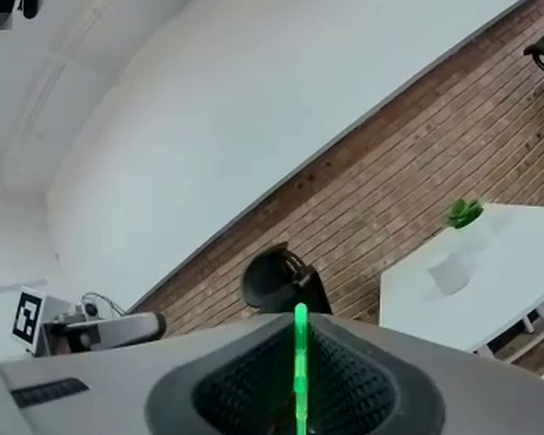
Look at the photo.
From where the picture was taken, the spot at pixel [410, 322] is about 21.9 inches away.
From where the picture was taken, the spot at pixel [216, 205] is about 53.6 inches away.
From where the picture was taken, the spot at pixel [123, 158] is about 66.9 inches away.
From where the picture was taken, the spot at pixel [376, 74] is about 39.4 inches away.
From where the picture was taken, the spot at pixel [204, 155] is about 54.7 inches away.
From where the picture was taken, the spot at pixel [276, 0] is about 47.1 inches away.
